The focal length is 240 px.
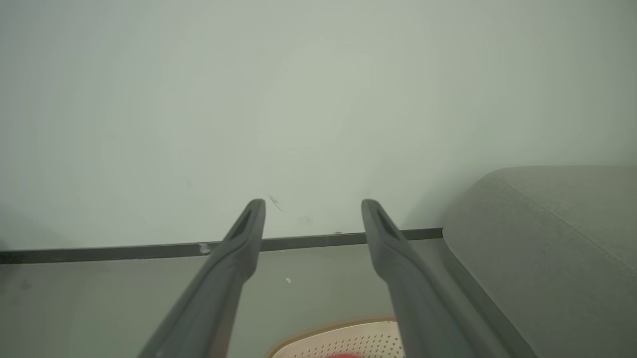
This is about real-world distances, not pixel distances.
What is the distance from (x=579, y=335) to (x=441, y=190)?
413 millimetres

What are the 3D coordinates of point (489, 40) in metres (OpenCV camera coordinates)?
(0.357, -0.275, 0.500)

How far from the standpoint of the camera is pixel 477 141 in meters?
0.633

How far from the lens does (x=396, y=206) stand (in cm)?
70.6

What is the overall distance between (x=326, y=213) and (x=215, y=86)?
41.0 cm

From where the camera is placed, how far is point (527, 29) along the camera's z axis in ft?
1.636

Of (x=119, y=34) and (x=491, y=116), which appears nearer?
(x=119, y=34)

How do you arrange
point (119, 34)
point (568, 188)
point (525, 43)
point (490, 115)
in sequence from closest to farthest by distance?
1. point (119, 34)
2. point (568, 188)
3. point (525, 43)
4. point (490, 115)

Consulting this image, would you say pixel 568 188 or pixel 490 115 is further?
pixel 490 115

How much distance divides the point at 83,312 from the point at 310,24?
756 mm

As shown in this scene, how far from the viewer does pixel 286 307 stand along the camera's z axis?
560 millimetres

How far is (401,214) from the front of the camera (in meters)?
0.728

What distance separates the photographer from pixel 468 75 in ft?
1.749

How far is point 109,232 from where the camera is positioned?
58.1 centimetres

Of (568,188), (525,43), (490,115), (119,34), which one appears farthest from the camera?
(490,115)

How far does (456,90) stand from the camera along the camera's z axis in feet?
1.796

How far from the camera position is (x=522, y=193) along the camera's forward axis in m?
0.476

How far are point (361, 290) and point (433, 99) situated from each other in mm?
492

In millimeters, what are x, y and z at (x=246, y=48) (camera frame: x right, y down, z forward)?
(-132, -221, 438)

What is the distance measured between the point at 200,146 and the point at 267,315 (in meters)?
0.398

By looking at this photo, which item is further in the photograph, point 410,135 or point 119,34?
point 410,135

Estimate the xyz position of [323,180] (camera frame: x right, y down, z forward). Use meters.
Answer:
(0.012, 0.024, 0.615)

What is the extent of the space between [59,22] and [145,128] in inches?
8.13
